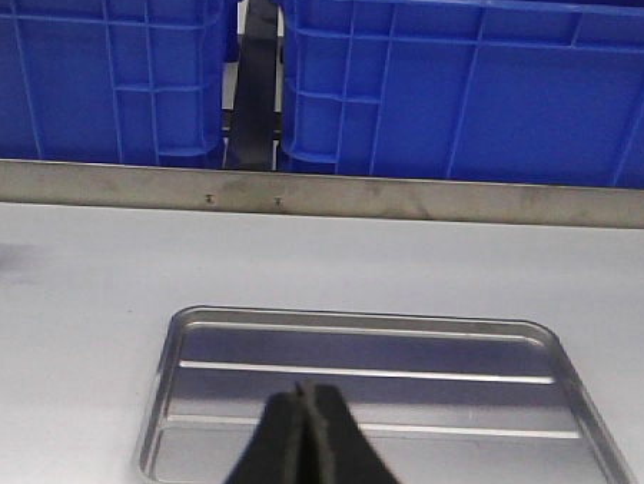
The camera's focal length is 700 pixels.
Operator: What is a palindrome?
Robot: A palindrome is a word or phrase that reads the same forwards and backwards, such as "level".
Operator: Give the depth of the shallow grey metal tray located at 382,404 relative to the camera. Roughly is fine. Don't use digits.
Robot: three hundred seventy-four millimetres
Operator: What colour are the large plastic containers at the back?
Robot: The large plastic containers at the back are blue.
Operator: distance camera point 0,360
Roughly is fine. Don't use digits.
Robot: three hundred ninety-two millimetres
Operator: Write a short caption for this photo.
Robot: Empty metal tray before plastic bins
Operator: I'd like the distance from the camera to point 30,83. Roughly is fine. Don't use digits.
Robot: five hundred ten millimetres
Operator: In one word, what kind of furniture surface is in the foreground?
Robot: Table
